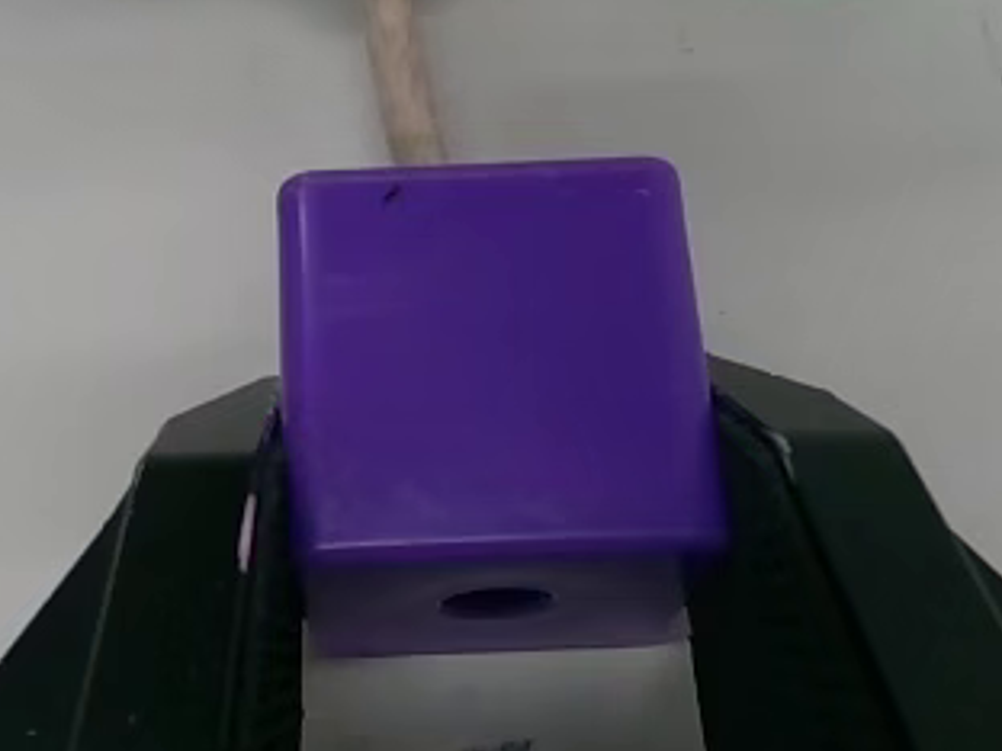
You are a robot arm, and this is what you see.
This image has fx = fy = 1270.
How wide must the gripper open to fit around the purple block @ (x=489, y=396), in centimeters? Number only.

2.7

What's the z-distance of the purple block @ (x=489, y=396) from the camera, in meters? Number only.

0.081

